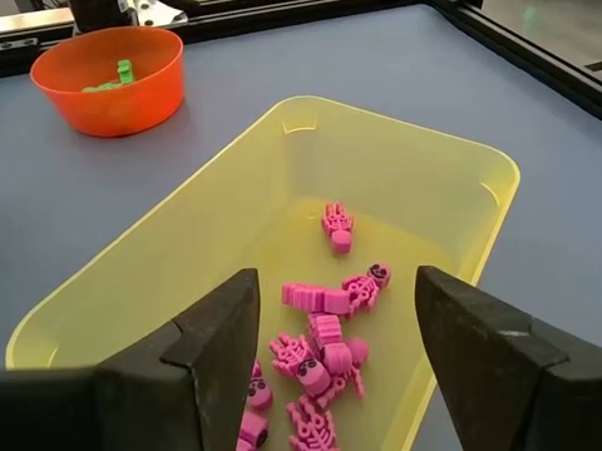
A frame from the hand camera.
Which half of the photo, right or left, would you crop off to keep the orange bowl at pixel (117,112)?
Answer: right
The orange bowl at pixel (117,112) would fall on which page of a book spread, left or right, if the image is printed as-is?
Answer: left
